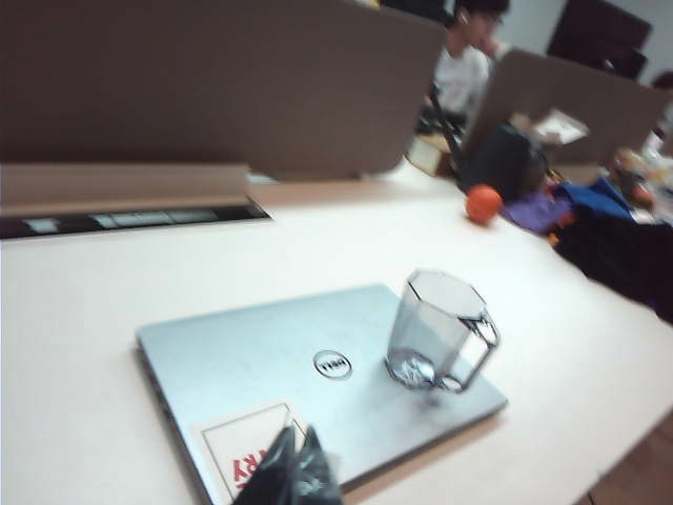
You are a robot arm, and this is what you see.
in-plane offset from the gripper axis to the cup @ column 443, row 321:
9.6 centimeters right, then 18.8 centimeters down.
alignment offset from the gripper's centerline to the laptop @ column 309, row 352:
3.1 centimeters left, then 25.1 centimeters down.
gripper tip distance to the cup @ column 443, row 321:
35.9 centimeters.
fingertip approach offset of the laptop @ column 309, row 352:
31.8 centimeters.
